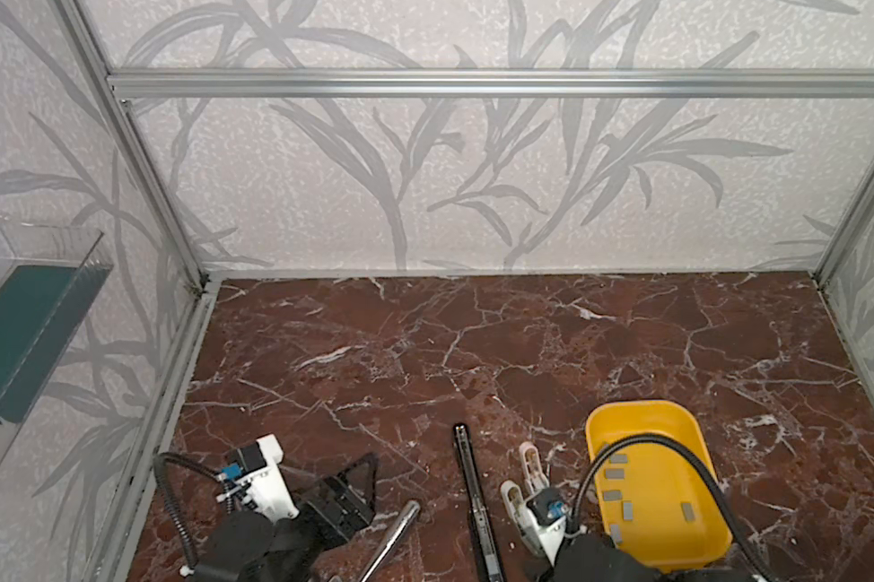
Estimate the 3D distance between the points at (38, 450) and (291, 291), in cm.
48.8
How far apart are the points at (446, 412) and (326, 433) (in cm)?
19.0
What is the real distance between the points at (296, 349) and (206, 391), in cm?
15.7
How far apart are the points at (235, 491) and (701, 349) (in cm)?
79.3
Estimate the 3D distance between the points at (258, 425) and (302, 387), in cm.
9.0
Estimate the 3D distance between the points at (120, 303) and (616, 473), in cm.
81.3
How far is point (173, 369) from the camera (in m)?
1.15
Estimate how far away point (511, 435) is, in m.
1.02
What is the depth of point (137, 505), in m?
0.97
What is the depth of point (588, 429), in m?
0.95
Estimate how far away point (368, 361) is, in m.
1.11
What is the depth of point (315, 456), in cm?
99.0
